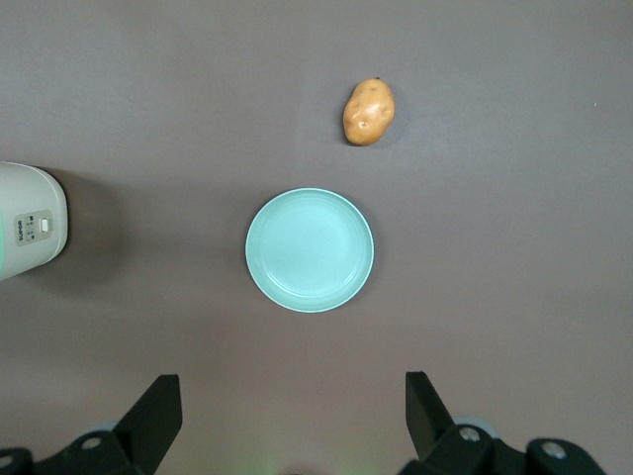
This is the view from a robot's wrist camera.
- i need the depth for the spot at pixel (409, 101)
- About 0.566 metres from the camera.
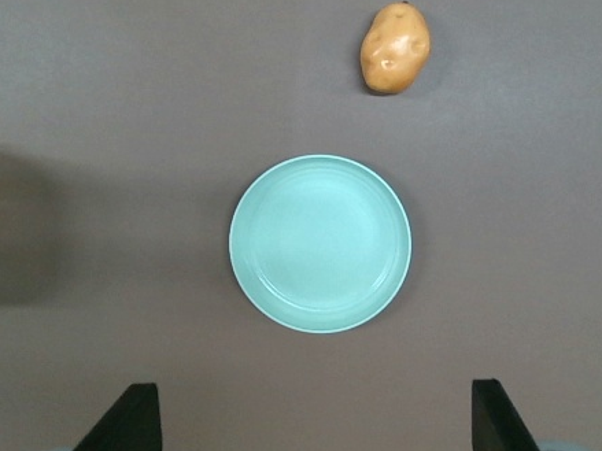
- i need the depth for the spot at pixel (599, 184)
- About 0.558 metres from the camera.
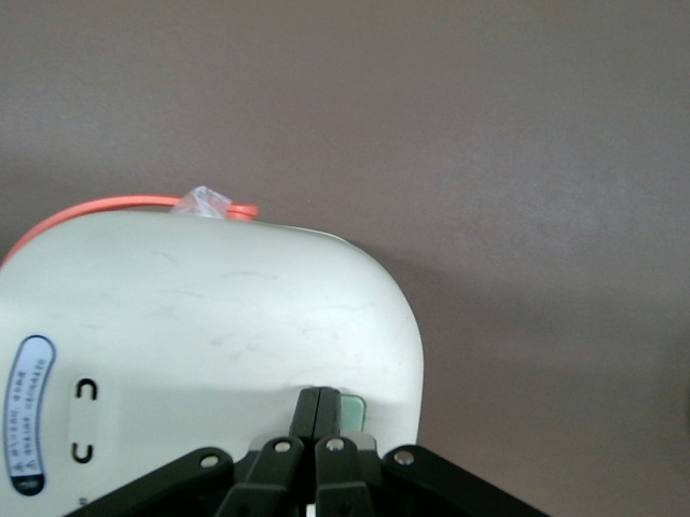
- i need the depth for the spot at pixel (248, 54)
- About 0.324 metres from the camera.
